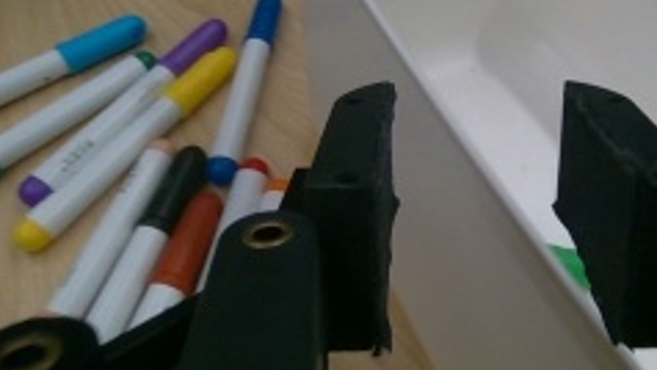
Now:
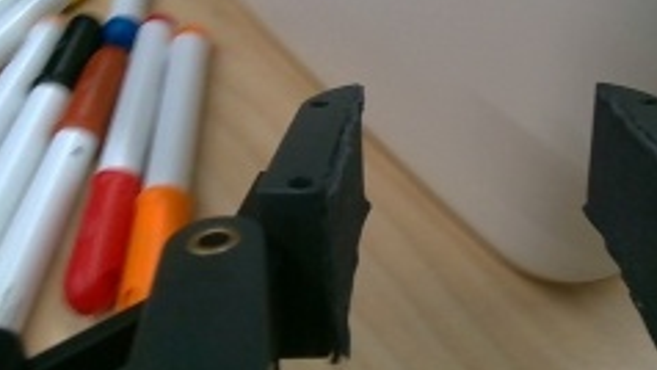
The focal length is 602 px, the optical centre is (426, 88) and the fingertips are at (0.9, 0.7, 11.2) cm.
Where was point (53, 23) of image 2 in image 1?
[164, 151]
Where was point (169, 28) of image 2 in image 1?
[263, 179]
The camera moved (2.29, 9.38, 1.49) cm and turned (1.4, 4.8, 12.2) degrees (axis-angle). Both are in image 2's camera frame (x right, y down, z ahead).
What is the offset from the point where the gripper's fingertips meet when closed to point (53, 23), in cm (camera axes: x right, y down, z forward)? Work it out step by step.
In image 1: (164, 151)
Lens distortion: small
Corrected for the turn = (164, 151) rotated by (-1.4, -4.8, -12.2) degrees = (123, 231)
Shift in y = 231 − 23 = 208 px
Pixels from centre = 231 − 88 = 143 px
Depth = (focal length × move down − pixels from centre × move ahead) / shift = (602 × 9.38 − 143 × 1.49) / 208 = (5646.76 − 213.07) / 208 = 5433.69 / 208 = 26.1 cm
Right of the camera ≈ -16.3 cm
Down from the camera ≈ -2.9 cm
From the fingertips = (right, down, depth) − fingertips = (-16.3, -2.9, 26.1) − (0.9, 0.7, 11.2) = (-17.2, -3.6, 14.9) cm
Is that point where the fingertips would close? no
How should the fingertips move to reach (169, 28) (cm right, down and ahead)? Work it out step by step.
In image 1: (263, 179)
Lens distortion: small
Corrected for the turn = (263, 179) rotated by (-1.4, -4.8, -12.2) degrees = (232, 235)
Shift in y = 235 − 28 = 207 px
Pixels from centre = 235 − 88 = 147 px
Depth = (focal length × move down − pixels from centre × move ahead) / shift = (602 × 9.38 − 147 × 1.49) / 207 = (5646.76 − 219.03) / 207 = 5427.73 / 207 = 26.2 cm
Right of the camera = (x − centre x) × depth / focal length = (169 − 426) × 26.2 / 602 = -11.2 cm
Down from the camera = (y − centre y) × depth / focal length = (28 − 88) × 26.2 / 602 = -2.6 cm
From the fingertips = (right, down, depth) − fingertips = (-11.2, -2.6, 26.2) − (0.9, 0.7, 11.2) = (-12.1, -3.3, 15.0) cm
Is that point where the fingertips would close? no
